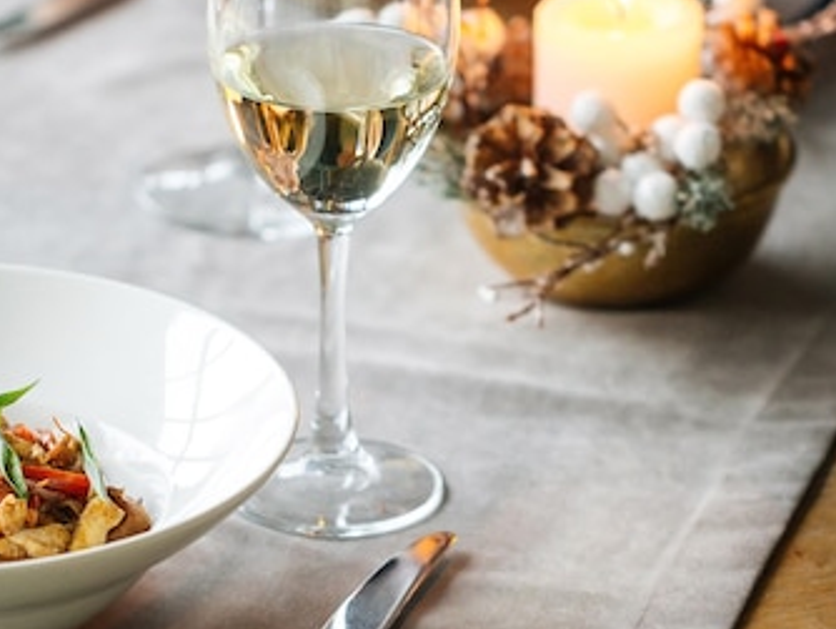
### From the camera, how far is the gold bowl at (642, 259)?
1155 millimetres or so.

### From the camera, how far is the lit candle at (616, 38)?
1151 millimetres or so.

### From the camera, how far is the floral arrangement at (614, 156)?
1140 millimetres or so.

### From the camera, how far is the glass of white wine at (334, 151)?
1010 millimetres or so.

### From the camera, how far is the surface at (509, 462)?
1091 millimetres or so.

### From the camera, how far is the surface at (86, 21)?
1399 millimetres or so.

